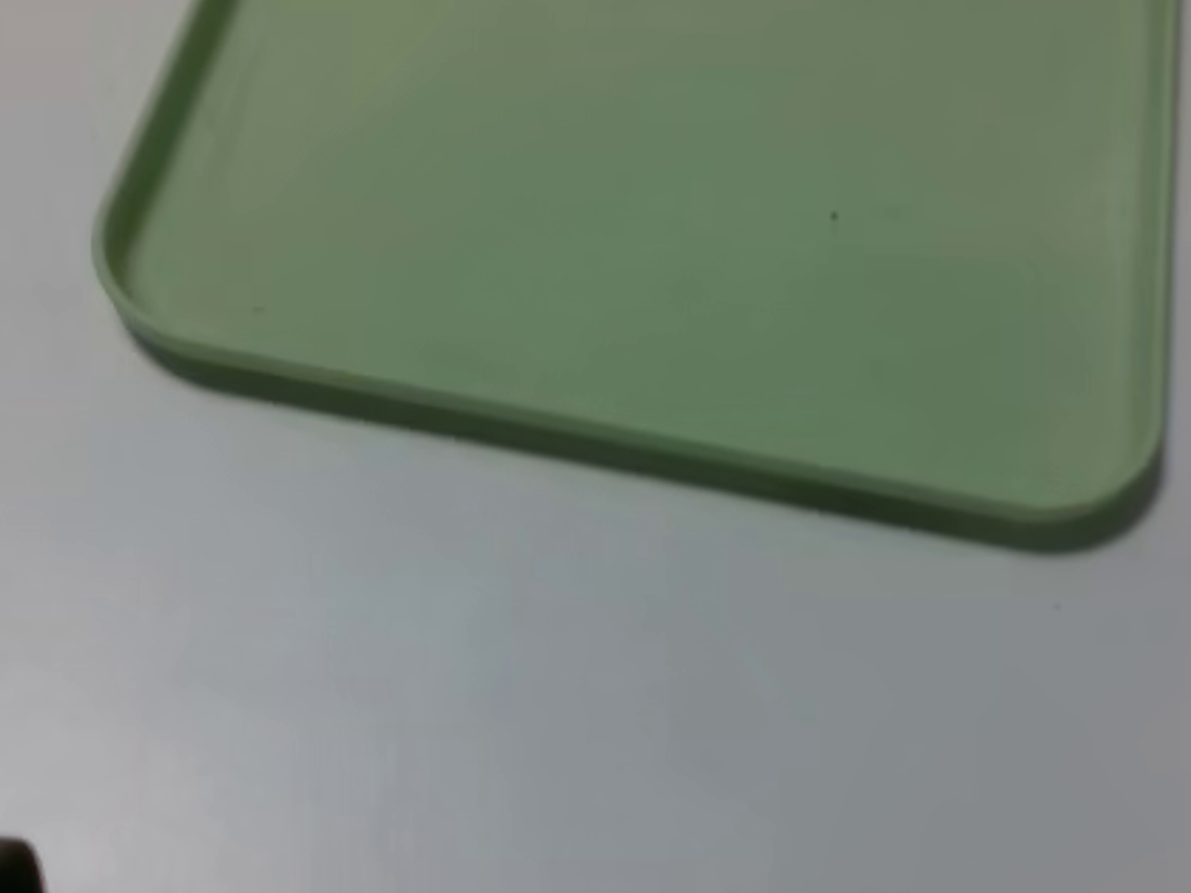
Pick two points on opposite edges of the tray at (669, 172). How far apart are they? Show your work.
Actual size ~ 27.4 cm
Opposite edges: (132, 154), (1168, 189)
Size in the image = sqrt((1168 - 132)**2 + (189 - 154)**2) = 1037 px
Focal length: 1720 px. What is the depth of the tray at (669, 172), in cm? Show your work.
Distance from the camera = focal length * actual size / size in the image = 1720 * 27.4 / 1037 = 45.4 cm
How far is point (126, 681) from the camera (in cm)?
37.8
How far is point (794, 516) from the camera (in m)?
0.413
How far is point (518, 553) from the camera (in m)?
0.401
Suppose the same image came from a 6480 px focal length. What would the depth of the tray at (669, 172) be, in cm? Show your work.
Distance from the camera = focal length * actual size / size in the image = 6480 * 27.4 / 1037 = 171.2 cm
